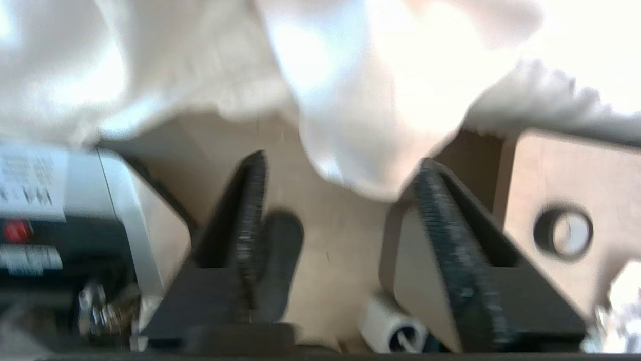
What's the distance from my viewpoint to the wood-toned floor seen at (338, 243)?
33.5 in.

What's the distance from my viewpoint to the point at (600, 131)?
14.8 in.

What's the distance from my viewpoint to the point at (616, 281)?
15.1 in.

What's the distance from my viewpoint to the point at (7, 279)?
19.1 in.

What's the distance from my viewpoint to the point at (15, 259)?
19.0 in.

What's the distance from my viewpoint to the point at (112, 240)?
20.0 in.

